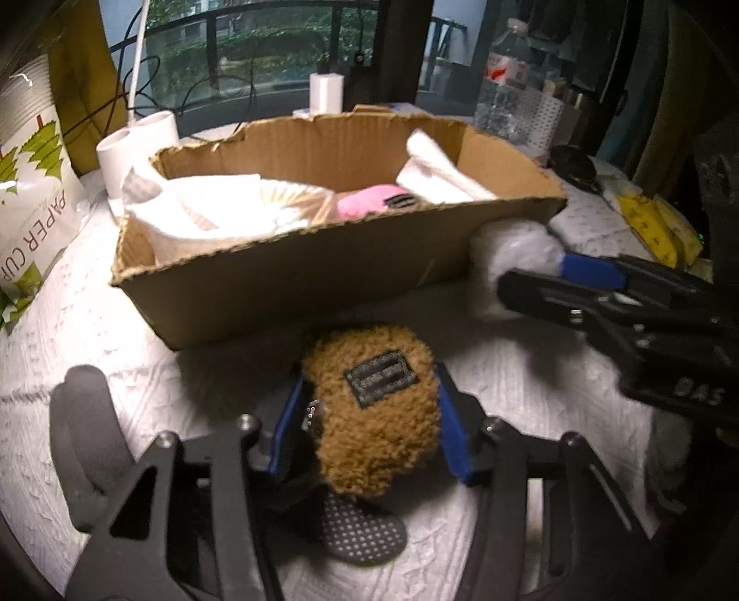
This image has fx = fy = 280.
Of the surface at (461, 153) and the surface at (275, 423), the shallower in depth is the surface at (275, 423).
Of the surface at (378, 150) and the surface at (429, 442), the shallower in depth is the surface at (429, 442).
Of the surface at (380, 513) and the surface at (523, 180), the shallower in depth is the surface at (380, 513).
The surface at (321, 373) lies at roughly 10.5 cm from the camera.
